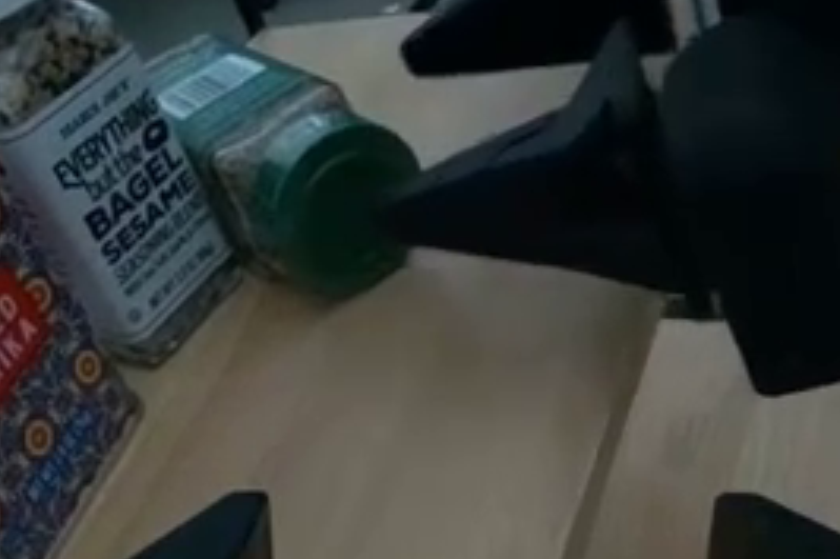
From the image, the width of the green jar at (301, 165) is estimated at 44 millimetres.
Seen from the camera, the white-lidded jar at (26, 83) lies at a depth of 223 millimetres.
